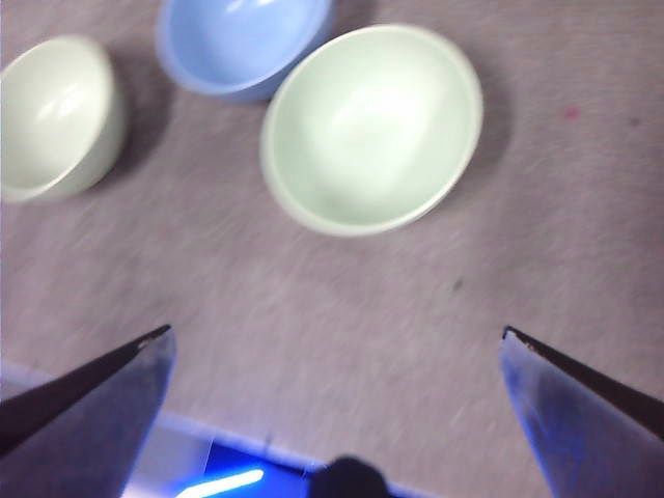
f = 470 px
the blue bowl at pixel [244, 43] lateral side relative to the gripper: left
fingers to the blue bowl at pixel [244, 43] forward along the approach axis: 31.8 centimetres
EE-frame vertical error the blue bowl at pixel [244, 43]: 9.0 centimetres up
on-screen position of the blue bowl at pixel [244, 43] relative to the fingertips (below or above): above
